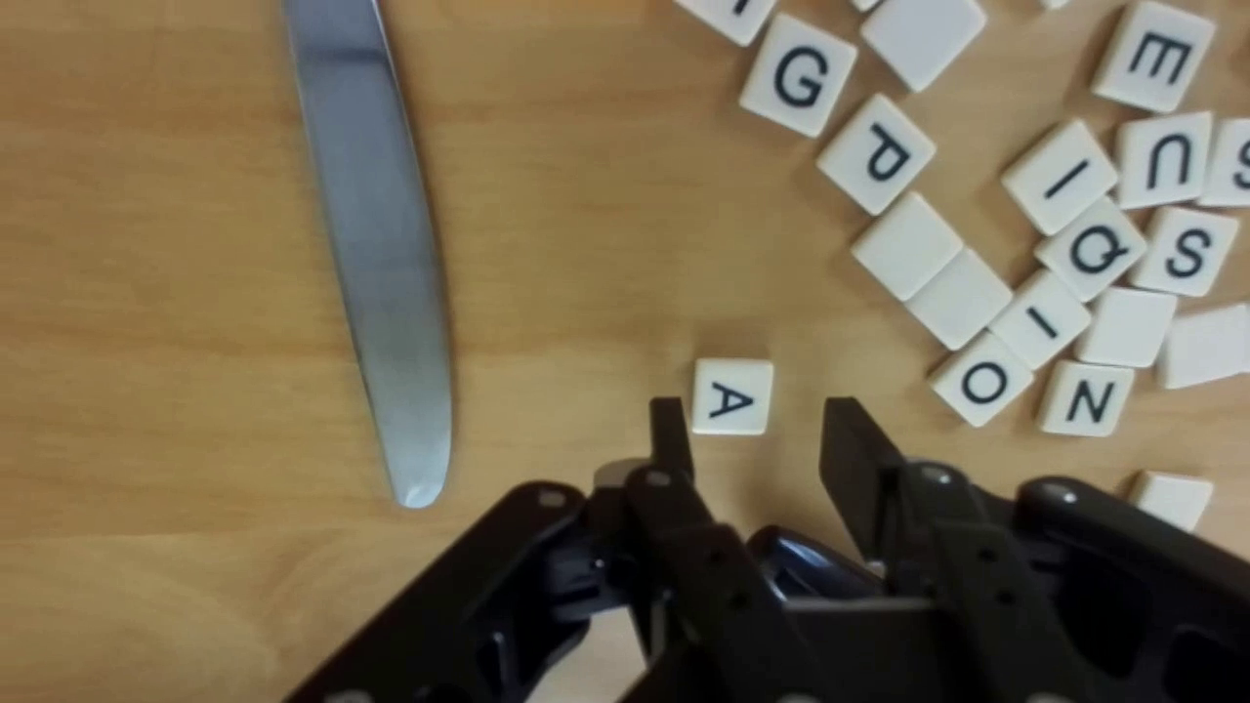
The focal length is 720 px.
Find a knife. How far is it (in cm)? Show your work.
Location: (382, 255)
Endpoints: (334, 258), (436, 235)
Apparent size = √((436 − 334)² + (258 − 235)²) = 105 px
Physical size ≈ 2.3 cm
Distance from the camera = focal length × physical size ÷ apparent size = 720 × 2.3 ÷ 105 = 15.8 cm
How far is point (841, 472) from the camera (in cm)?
16.0
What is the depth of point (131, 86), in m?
0.146
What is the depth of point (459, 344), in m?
0.169
